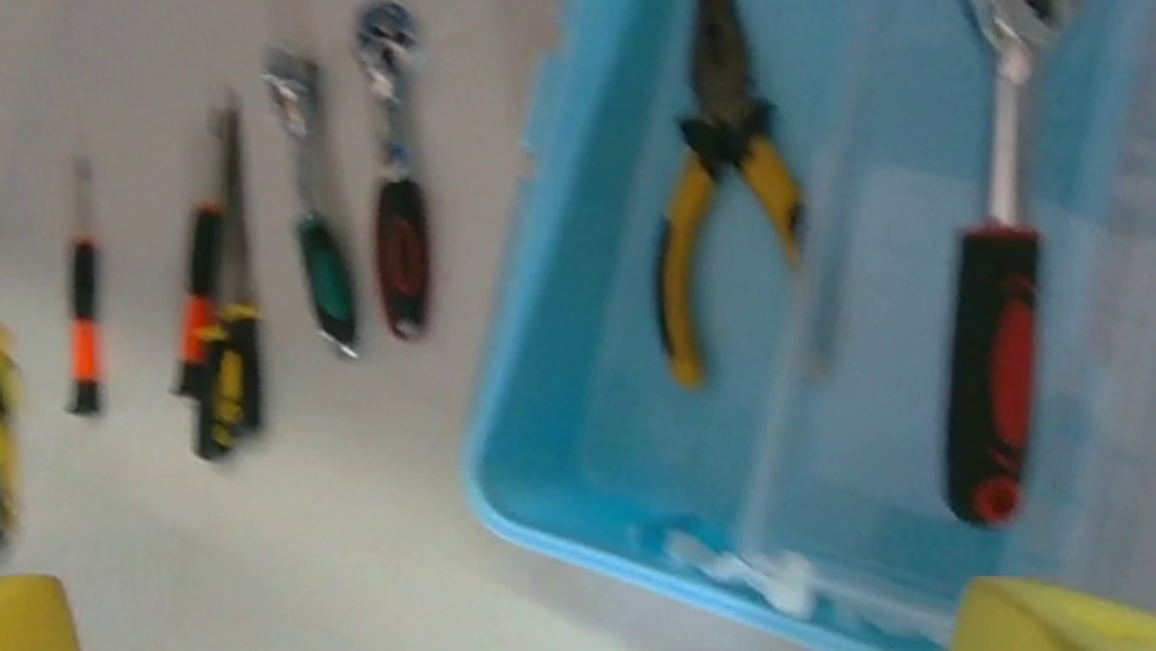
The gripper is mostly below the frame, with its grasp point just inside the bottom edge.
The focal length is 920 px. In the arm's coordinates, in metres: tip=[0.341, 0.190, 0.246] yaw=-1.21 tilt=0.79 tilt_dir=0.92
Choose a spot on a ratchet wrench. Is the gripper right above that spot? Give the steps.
Ratchet wrench: pixel (991, 343)
Spot straight below the gripper: (845, 515)
Offset right in the picture: about 0.046 m
Offset up in the picture: about 0.043 m
Picture right, in the arm's axes = (cos(yaw), sin(yaw)) = (cos(-1.21), sin(-1.21)) = (0.353, -0.936)
Picture up, in the arm's axes = (-sin(yaw), cos(yaw)) = (0.936, 0.353)
Move = offset right * picture right + offset up * picture up = 0.046 * (0.353, -0.936) + 0.043 * (0.936, 0.353) = (0.056, -0.028) m
Target = tip + move = (0.341, 0.190) + (0.056, -0.028) = (0.397, 0.162) m
Length of the move = sqrt(0.056^2 + (-0.028)^2) = 0.063 m
Lined up (within 0.02 m)? 0.063 >= 0.02, so no
